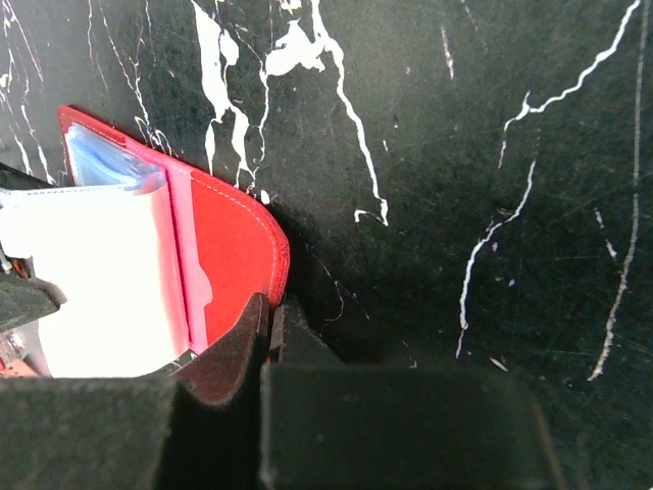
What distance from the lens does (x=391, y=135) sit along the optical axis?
0.330 feet

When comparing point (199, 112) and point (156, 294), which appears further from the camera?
point (156, 294)

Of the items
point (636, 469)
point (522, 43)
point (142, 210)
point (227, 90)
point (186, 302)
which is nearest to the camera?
point (522, 43)

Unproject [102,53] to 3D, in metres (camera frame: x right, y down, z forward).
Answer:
(-0.085, -0.072, 0.162)

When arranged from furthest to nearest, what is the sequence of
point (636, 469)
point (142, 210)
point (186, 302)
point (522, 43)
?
1. point (186, 302)
2. point (142, 210)
3. point (636, 469)
4. point (522, 43)

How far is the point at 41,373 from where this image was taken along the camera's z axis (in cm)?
66.4

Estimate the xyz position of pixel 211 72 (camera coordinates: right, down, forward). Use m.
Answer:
(-0.034, -0.051, 0.129)

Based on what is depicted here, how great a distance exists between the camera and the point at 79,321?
16.8 cm

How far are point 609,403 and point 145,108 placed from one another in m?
0.164

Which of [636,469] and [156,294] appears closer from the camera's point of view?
[636,469]

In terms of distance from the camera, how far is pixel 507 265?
97 mm

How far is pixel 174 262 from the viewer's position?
0.591ft

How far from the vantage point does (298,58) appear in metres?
0.107

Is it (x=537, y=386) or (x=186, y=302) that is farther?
(x=186, y=302)

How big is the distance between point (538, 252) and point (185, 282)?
14.2cm

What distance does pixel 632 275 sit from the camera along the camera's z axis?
0.270ft

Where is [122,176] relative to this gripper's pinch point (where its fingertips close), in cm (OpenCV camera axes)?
(-6.2, -4.6, 1.9)

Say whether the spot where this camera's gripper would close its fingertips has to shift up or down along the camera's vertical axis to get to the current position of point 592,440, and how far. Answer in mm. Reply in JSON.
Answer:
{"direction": "down", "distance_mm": 25}

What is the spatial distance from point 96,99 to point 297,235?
0.375 ft

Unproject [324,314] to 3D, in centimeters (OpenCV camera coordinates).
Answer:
(-0.1, 2.3, 14.3)

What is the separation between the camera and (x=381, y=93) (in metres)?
0.098

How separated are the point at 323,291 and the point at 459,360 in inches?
1.75

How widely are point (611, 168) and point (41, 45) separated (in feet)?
0.737

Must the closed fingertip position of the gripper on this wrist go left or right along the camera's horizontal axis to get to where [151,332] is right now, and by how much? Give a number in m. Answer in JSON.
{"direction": "left", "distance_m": 0.056}

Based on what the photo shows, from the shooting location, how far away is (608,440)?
0.324 feet

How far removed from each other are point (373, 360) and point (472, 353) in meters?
0.035

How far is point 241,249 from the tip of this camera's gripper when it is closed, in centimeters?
2.1
